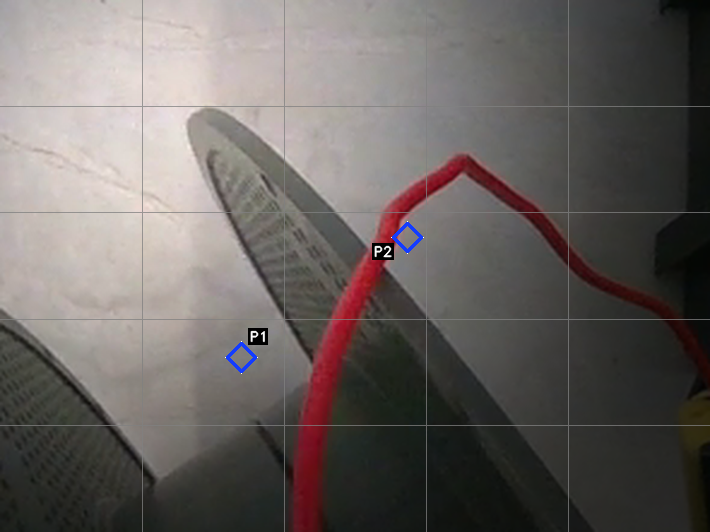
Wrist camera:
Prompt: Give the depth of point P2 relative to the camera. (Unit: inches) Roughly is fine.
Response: 13 inches

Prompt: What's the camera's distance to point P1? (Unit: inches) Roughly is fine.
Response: 12 inches

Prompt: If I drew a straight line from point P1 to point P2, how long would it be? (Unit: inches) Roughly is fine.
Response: 3 inches

